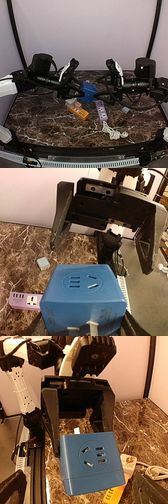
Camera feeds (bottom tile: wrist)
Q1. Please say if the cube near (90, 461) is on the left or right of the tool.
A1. right

